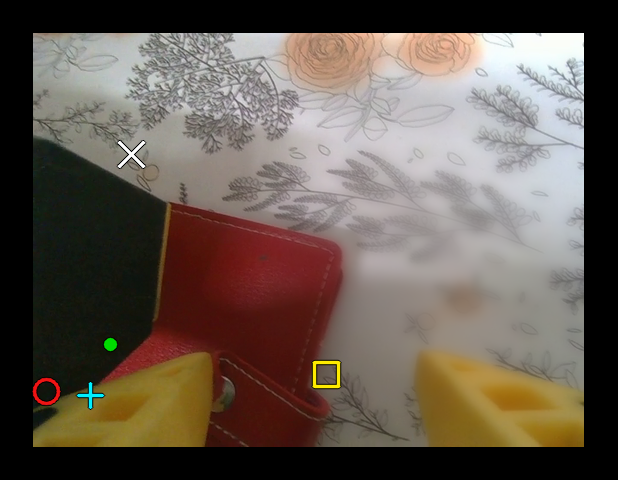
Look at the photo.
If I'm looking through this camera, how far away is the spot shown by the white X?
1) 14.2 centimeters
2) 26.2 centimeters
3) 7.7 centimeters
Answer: 1
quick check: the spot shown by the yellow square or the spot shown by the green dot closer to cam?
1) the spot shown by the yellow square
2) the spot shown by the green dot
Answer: 2
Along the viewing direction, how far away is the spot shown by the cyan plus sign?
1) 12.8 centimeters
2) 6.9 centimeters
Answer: 2
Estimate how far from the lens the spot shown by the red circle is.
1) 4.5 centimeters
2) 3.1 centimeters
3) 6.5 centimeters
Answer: 3
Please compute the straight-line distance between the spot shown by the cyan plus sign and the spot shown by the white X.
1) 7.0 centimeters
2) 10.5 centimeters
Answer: 2
